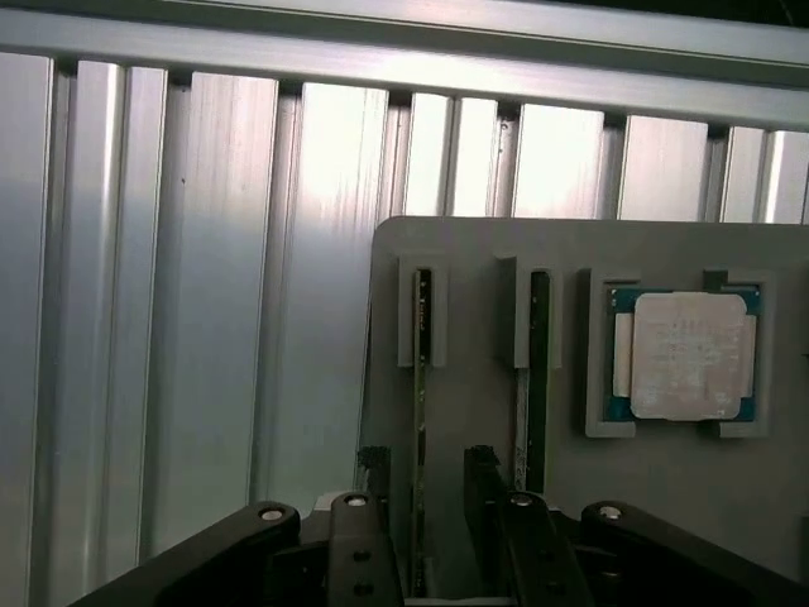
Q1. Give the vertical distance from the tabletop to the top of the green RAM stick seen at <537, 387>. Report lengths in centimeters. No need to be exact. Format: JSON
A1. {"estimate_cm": 3}

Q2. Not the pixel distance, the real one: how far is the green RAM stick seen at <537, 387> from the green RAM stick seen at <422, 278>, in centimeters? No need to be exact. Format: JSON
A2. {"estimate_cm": 5}

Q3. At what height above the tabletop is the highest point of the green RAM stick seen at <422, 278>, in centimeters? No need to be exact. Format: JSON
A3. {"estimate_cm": 3}

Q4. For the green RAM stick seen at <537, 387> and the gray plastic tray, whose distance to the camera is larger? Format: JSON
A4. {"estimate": "gray plastic tray"}

